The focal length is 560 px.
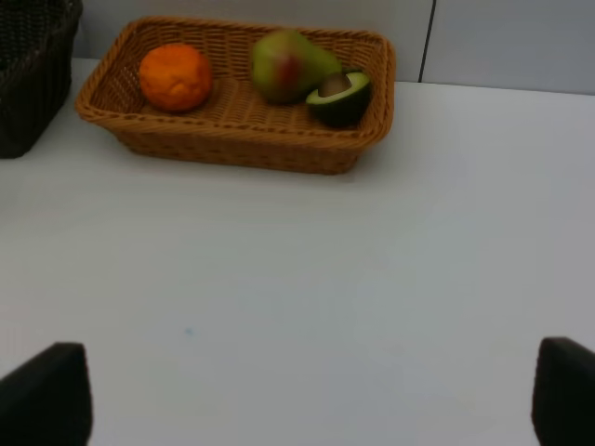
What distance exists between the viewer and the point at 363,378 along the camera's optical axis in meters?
0.416

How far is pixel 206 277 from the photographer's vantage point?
18.77 inches

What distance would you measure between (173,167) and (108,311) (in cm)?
17.5

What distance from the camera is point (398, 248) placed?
1.644 ft

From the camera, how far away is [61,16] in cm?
59.4

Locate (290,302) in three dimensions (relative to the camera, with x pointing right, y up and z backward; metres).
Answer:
(-0.007, -0.064, -0.460)

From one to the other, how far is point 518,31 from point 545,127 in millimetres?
110

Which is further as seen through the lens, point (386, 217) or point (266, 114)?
point (266, 114)

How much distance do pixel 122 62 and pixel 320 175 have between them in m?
0.244

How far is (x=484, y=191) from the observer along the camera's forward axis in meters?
0.552

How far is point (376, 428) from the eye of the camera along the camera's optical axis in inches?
15.37

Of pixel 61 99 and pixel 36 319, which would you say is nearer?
pixel 36 319

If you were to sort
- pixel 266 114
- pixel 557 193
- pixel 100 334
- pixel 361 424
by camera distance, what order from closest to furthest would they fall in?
1. pixel 361 424
2. pixel 100 334
3. pixel 557 193
4. pixel 266 114

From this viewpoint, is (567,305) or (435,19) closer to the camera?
(567,305)

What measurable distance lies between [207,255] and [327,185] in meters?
0.140

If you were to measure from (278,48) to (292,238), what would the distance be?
0.203 m

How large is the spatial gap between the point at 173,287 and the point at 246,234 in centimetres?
8.2

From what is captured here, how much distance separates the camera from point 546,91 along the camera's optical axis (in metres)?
0.669

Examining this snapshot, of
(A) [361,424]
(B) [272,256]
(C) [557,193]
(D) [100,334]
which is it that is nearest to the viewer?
(A) [361,424]

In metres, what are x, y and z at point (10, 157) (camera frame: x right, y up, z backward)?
(-0.291, 0.067, -0.575)

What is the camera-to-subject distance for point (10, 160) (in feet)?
1.883

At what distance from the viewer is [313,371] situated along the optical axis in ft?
1.373

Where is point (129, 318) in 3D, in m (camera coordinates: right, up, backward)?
(-0.134, -0.074, -0.449)
